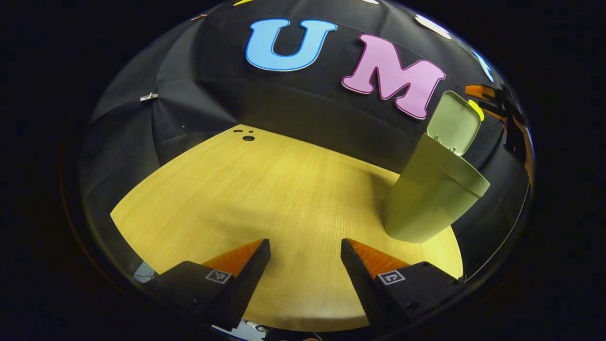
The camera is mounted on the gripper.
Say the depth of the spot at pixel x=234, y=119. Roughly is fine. 64 centimetres
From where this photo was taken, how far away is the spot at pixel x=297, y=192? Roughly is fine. 40 centimetres
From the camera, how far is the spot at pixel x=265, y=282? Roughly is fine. 19 centimetres
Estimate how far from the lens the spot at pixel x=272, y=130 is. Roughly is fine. 65 centimetres
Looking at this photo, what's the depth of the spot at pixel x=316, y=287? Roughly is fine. 19 centimetres
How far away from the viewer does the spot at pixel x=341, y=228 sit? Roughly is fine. 33 centimetres
